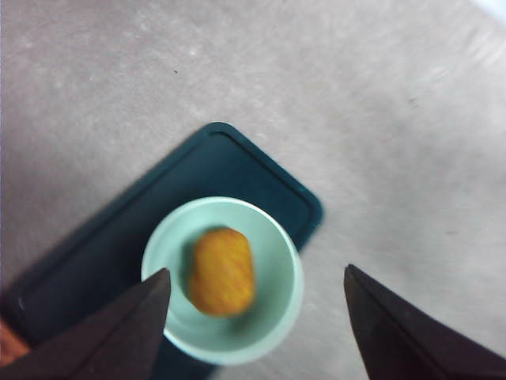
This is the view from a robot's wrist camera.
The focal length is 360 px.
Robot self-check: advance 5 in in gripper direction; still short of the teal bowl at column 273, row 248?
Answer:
yep
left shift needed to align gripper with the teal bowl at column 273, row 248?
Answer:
nope
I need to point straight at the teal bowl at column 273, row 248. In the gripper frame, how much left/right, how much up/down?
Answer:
right 0.4 in, down 3.4 in
